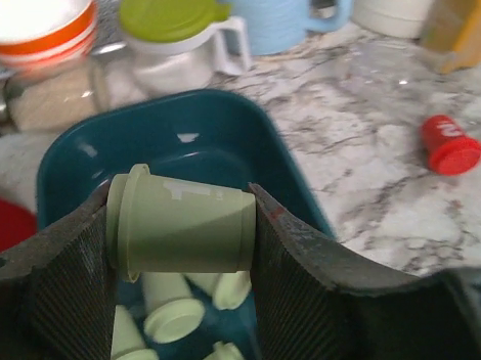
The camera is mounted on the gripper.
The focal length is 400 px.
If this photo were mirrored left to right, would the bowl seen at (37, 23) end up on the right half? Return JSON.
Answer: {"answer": "yes"}
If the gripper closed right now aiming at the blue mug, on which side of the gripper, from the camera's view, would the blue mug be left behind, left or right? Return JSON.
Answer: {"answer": "right"}
